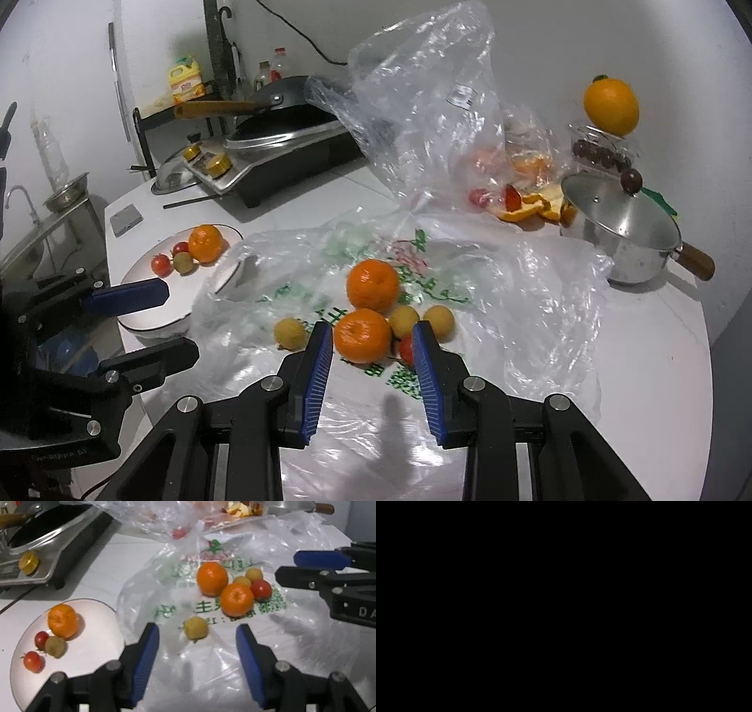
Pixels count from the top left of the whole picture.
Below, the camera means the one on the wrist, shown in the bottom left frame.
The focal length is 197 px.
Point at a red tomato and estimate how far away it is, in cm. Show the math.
Location: (261, 589)
Edges: (257, 579), (266, 599)
Span in the image = √((266 − 257)² + (599 − 579)²) = 22 px
Actual span ≈ 2.8 cm
Distance from the camera = focal length × actual span ÷ span in the image = 197 × 2.8 ÷ 22 = 25.1 cm
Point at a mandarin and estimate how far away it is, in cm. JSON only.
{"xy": [62, 620], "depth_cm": 19.8}
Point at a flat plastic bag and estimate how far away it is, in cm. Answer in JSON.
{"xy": [229, 661], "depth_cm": 18.8}
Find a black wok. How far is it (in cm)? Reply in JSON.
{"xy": [46, 523], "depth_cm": 34.9}
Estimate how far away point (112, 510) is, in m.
0.406
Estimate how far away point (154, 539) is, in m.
0.419
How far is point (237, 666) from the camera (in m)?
0.181
